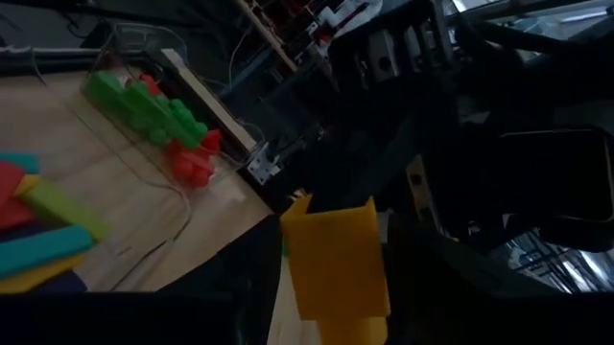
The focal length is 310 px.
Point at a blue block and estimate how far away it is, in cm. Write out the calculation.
Pixel: (29, 252)
Edge pixels: (38, 235), (47, 262)
Size in pixels = sqrt((47 - 38)**2 + (262 - 235)**2) = 28 px
True size ~ 2.4 cm
Depth = focal length * true size / size in pixels = 310 * 2.4 / 28 = 26.6 cm
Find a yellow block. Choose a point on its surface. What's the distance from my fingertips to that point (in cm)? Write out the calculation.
Where the fingertips would meet: pixel (337, 229), depth ~ 11.0 cm
Yellow block: pixel (336, 262), depth ~ 10.1 cm
Ahead = object depth - fingertip depth = 10.1 - 11.0 = -0.9 cm
Right of the fingertips ~ -0.1 cm
Down from the fingertips ~ 0.9 cm
Distance = sqrt(ahead**2 + right**2 + down**2) = sqrt((-0.9)**2 + (-0.1)**2 + 0.9**2) = 1.3 cm
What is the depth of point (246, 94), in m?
2.762
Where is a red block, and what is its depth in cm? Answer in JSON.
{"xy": [15, 214], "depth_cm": 26.5}
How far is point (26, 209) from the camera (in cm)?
27.4
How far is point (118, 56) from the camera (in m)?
0.458
